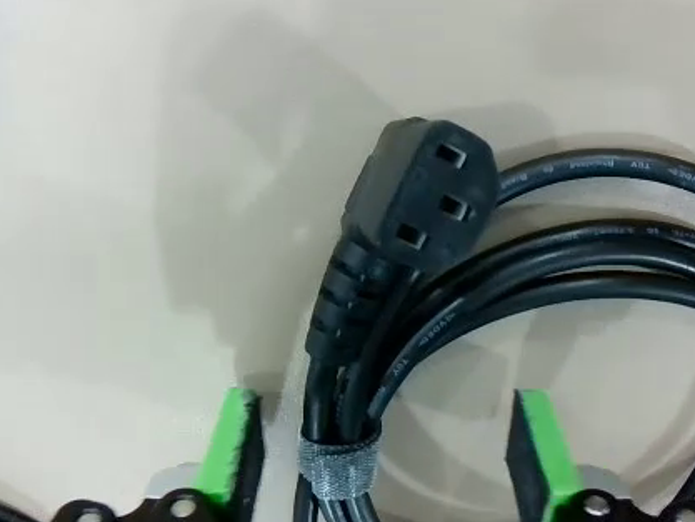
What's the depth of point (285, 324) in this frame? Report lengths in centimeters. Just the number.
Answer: 14
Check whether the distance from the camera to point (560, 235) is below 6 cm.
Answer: no
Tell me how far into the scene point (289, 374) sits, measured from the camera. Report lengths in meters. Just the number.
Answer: 0.15
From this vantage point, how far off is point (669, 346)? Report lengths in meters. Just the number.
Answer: 0.15
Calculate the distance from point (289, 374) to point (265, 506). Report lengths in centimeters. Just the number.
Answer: 5
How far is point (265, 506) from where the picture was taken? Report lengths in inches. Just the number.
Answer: 7
